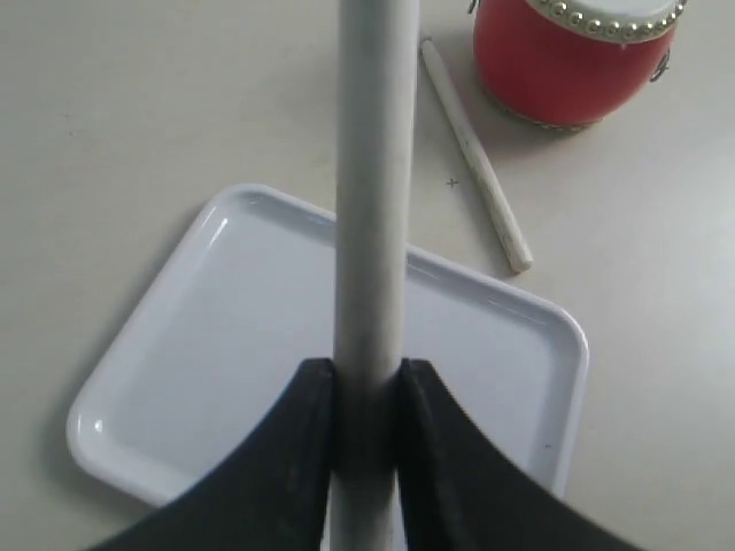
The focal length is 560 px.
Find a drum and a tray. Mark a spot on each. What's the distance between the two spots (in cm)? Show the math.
Drum: at (574, 57), depth ≈ 37.3 cm
Tray: at (310, 344), depth ≈ 34.3 cm
Offset in the image plane ≈ 25.0 cm
Depth offset = 37.3 − 34.3 = 3.0 cm
Total distance = √(offset in the image plane² + depth offset²) = √(25.0² + 3.0²) = 25.2 cm
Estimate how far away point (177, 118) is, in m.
0.413
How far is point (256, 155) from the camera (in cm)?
40.5
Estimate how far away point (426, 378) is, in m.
0.106
